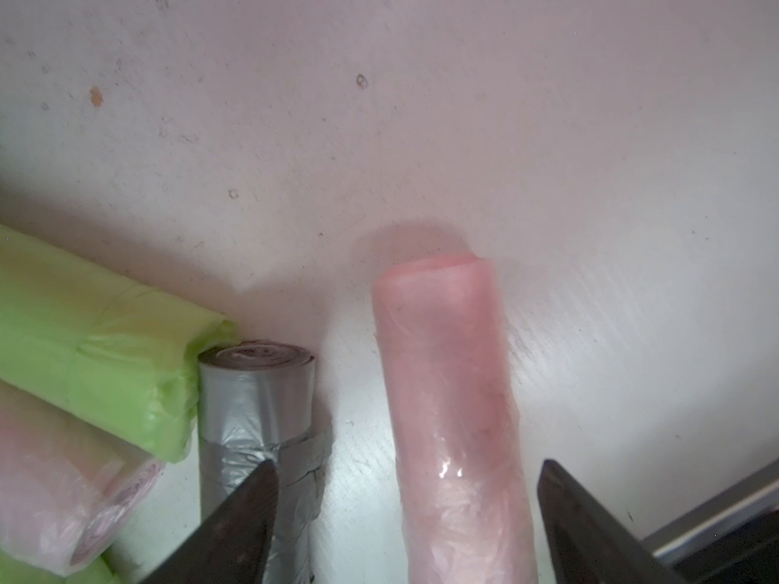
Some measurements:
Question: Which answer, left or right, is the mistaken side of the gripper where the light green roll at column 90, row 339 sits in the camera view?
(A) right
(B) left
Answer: A

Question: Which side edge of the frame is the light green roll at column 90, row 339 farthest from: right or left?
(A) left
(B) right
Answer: B

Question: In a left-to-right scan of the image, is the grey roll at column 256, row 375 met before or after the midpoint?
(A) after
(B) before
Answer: B

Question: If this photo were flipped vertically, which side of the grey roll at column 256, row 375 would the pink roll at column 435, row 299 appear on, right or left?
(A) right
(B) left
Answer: A

